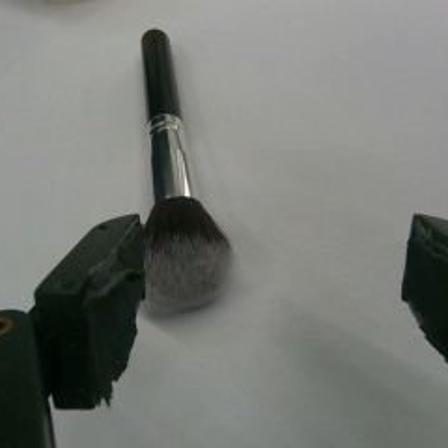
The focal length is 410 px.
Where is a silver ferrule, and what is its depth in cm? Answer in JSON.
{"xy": [167, 129], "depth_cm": 18.1}
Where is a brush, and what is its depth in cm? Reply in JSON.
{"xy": [189, 247], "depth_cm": 13.9}
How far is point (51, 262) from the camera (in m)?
0.17
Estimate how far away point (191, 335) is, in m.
0.15
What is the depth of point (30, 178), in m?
0.20
